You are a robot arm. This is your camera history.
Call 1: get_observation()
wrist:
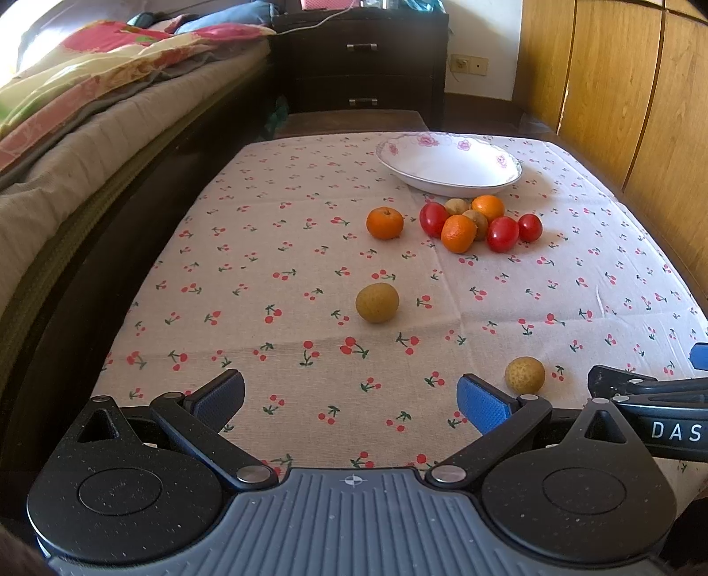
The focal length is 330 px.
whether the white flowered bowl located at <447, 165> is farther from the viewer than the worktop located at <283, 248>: yep
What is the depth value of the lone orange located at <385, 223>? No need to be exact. roughly 29 cm
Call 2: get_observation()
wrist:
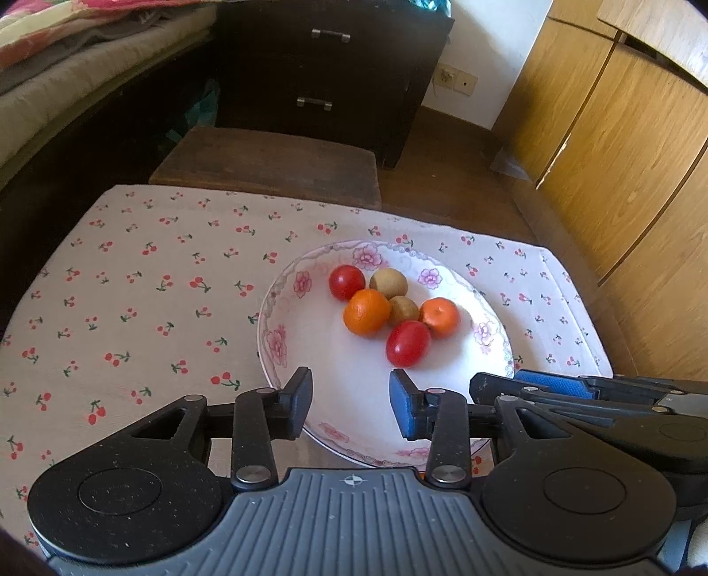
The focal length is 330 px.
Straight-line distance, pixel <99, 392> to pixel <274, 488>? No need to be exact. roughly 19 cm
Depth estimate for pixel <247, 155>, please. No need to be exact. roughly 38 cm
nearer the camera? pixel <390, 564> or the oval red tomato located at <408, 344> pixel <390, 564>
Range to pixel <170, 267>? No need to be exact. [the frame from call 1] roughly 28 cm
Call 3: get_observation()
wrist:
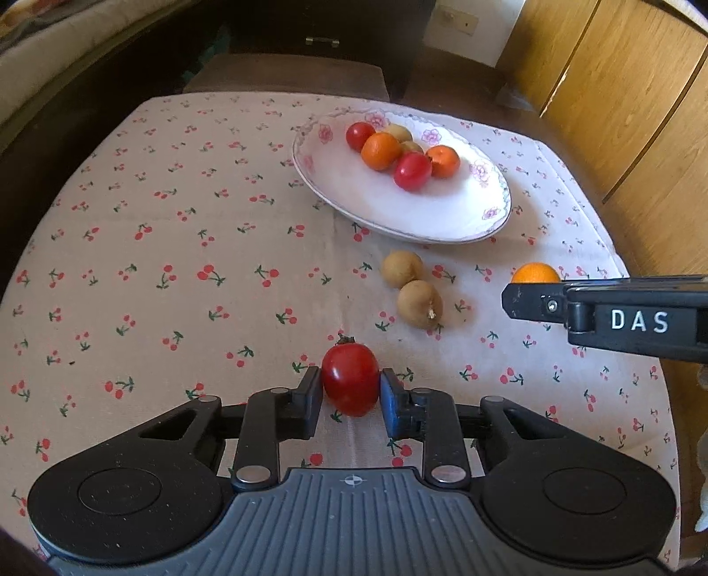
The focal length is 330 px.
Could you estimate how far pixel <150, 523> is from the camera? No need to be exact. roughly 4 cm
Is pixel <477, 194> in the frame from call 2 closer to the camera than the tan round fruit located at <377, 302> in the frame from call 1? nope
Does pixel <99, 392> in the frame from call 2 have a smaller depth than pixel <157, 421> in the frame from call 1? nope
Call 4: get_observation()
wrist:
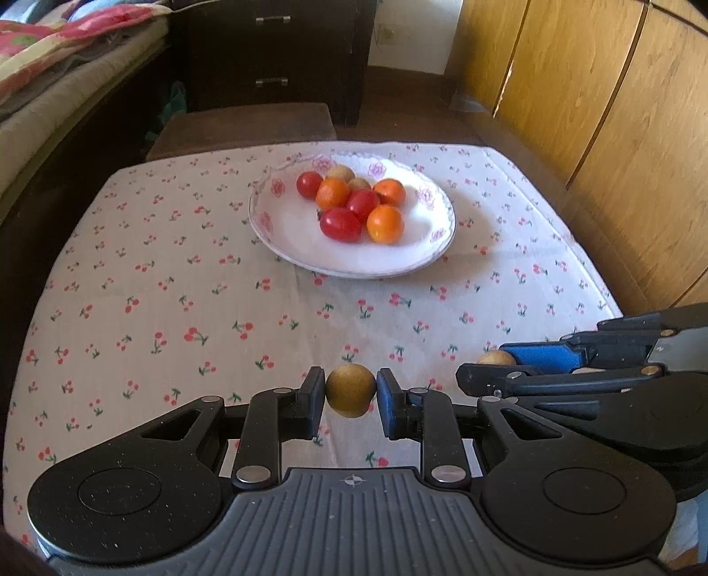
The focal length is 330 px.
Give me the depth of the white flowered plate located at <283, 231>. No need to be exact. roughly 29 cm
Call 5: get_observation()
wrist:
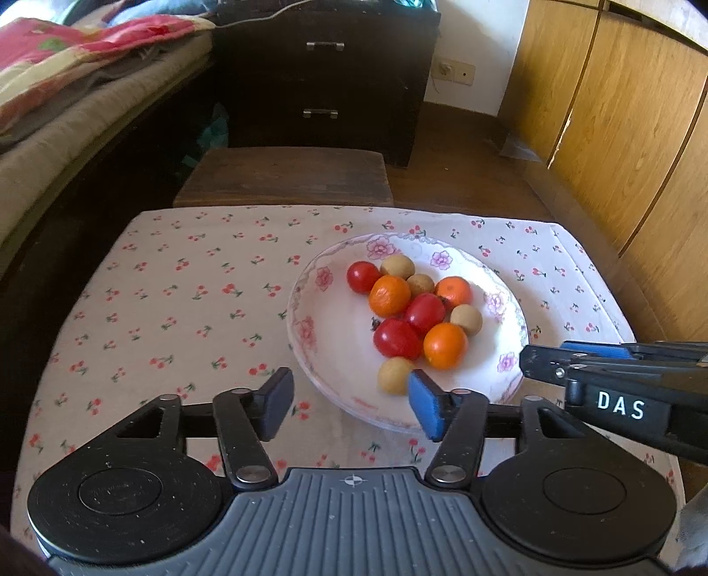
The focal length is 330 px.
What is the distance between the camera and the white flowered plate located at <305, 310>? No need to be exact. roughly 25 cm
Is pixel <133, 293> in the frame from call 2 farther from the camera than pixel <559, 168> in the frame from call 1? nope
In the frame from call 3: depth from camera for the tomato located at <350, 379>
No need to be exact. roughly 14 cm
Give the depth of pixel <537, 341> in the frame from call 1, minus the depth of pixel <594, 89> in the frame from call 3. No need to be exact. -39 cm
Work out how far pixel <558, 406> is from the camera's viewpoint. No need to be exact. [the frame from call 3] roughly 19 cm
